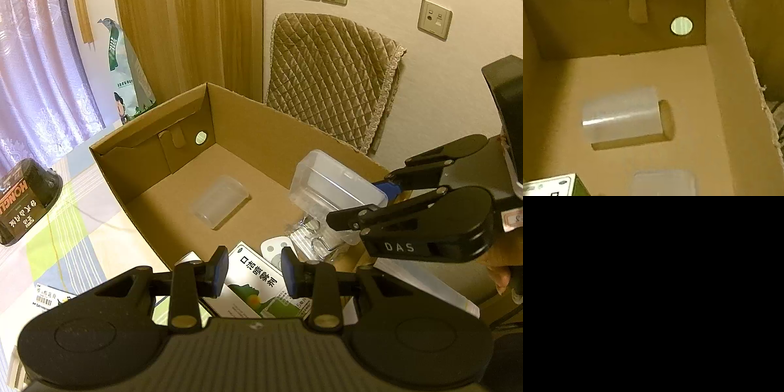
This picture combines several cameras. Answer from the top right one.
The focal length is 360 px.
**width of the frosted plastic cup near (x=623, y=119)?
a. 89 millimetres
b. 44 millimetres**
b

**Tell which is farther away: the frosted plastic cup near (x=623, y=119) or the cardboard box near (x=759, y=112).
a. the frosted plastic cup
b. the cardboard box**
a

**wondering how long the frosted plastic cup near (x=623, y=119) is
a. 71 millimetres
b. 47 millimetres**
a

**How far is the cardboard box near (x=759, y=112) away from the frosted plastic cup near (x=623, y=119)?
a. 160 millimetres
b. 101 millimetres**
a

